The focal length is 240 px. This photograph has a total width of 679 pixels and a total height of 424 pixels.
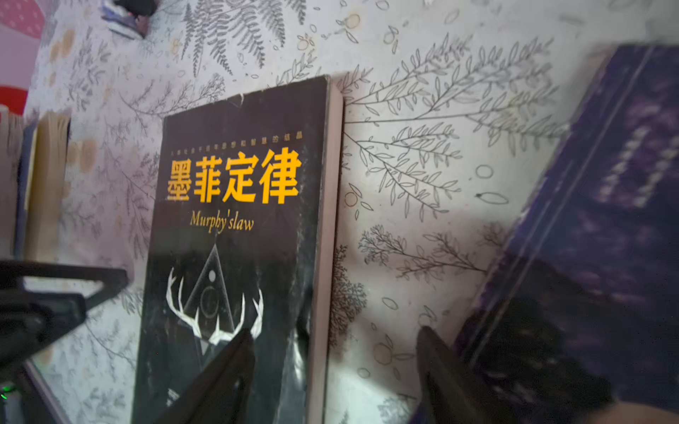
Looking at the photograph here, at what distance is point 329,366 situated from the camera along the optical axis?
124 mm

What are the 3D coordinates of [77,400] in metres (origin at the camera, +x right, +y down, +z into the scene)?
(-0.244, 0.171, 0.224)

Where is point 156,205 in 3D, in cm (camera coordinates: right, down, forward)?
(-13.4, -0.1, 17.7)

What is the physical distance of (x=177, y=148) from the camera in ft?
0.559

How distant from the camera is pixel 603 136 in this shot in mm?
77

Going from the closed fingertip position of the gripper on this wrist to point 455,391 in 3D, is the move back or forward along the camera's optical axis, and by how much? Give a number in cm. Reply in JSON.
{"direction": "back", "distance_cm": 2.9}

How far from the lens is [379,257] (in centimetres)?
11.8

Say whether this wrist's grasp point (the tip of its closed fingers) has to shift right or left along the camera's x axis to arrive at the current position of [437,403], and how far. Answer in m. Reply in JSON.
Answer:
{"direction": "right", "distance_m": 0.035}

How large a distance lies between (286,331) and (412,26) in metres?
0.157

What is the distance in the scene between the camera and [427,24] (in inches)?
4.70

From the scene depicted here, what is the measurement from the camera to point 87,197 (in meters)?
0.254

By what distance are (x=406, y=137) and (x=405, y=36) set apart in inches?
2.00

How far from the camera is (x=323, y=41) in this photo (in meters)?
0.145

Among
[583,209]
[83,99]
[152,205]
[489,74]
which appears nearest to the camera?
[583,209]

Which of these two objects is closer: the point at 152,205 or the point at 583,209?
the point at 583,209

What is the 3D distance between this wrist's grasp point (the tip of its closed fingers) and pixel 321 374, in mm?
37

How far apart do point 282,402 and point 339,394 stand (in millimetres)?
29

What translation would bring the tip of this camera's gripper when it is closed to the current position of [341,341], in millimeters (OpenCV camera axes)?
(4, 15, 28)

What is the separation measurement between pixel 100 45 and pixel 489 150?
16.24 inches

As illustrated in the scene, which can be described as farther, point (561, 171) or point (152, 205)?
point (152, 205)

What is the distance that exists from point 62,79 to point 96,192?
0.653 ft

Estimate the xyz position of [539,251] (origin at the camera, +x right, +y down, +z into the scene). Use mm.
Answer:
(70, 14, 82)

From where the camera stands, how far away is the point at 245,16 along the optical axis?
177 mm

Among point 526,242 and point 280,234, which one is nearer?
point 526,242

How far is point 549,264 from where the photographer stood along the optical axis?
3.15 inches

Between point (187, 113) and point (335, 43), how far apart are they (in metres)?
0.110

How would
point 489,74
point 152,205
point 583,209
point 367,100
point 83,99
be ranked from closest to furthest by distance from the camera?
point 583,209, point 489,74, point 367,100, point 152,205, point 83,99
